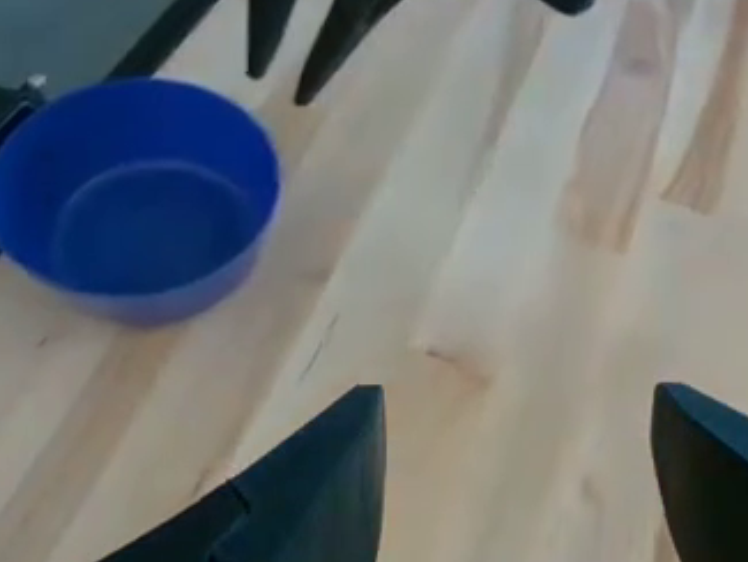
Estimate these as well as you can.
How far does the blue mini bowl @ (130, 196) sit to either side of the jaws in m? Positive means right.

-0.175

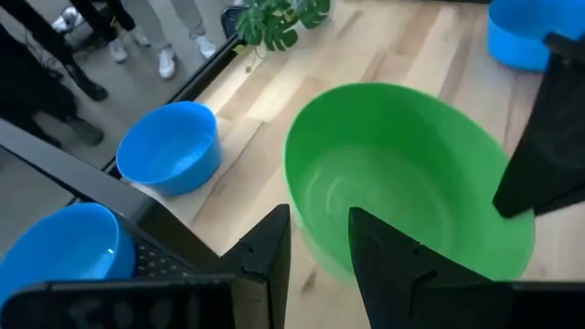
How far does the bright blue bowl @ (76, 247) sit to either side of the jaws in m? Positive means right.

-0.240

